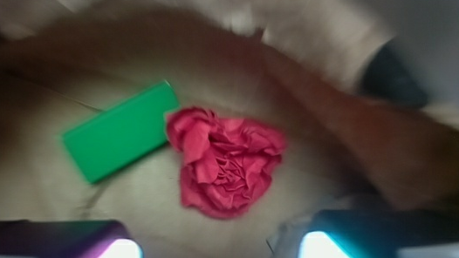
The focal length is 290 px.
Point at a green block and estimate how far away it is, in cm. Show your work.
Position in the image: (128, 131)
Opposite edges: (74, 160), (178, 105)
Size in the image = √((178 − 74)² + (160 − 105)²) = 118 px
Actual size ≈ 6.2 cm
Distance = focal length × actual size / size in the image = 290 × 6.2 / 118 = 15.2 cm
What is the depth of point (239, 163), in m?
0.154
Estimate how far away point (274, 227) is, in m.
0.156
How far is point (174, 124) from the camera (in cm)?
15.3
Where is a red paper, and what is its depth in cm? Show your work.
Position in the image: (231, 154)
Opposite edges: (207, 214), (229, 118)
Size in the image = √((229 − 207)² + (214 − 118)²) = 98 px
Actual size ≈ 5.3 cm
Distance = focal length × actual size / size in the image = 290 × 5.3 / 98 = 15.7 cm
